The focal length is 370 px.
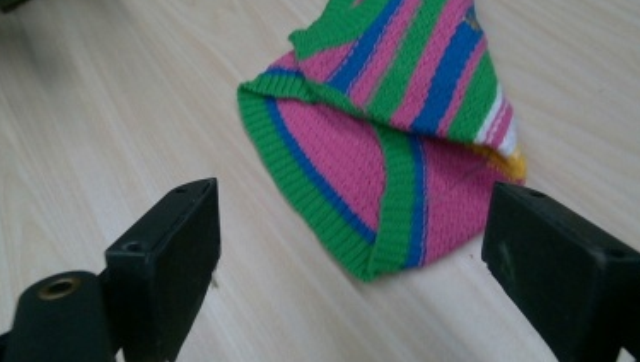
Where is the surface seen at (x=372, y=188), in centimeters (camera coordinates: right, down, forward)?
(2.9, 0.4, 20.2)

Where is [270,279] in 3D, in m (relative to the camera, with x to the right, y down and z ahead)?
(-0.025, 0.050, 0.192)

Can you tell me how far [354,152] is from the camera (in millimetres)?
212

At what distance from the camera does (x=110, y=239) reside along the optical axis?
21.2 cm

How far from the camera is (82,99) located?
259 mm

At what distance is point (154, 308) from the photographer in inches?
2.53

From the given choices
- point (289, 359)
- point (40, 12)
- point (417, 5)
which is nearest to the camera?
point (289, 359)

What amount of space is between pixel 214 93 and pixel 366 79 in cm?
10.3

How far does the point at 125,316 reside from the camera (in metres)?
0.065

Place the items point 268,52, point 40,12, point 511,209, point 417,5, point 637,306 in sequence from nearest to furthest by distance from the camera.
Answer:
point 637,306 → point 511,209 → point 417,5 → point 268,52 → point 40,12

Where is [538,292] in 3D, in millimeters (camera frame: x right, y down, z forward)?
(46, 23, 79)

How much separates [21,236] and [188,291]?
0.688 feet

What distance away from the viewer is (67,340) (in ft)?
0.162

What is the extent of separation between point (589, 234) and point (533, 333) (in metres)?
0.124

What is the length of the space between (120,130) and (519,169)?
0.242 metres

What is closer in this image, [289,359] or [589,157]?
[289,359]

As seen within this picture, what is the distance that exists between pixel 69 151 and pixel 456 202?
243 mm

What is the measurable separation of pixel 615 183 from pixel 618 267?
16.6 centimetres

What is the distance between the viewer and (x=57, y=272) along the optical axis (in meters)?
0.207

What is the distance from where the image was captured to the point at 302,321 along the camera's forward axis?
0.182 m

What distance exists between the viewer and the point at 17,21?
304 mm

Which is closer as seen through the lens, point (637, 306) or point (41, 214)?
point (637, 306)

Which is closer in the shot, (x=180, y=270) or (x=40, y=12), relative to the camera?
(x=180, y=270)
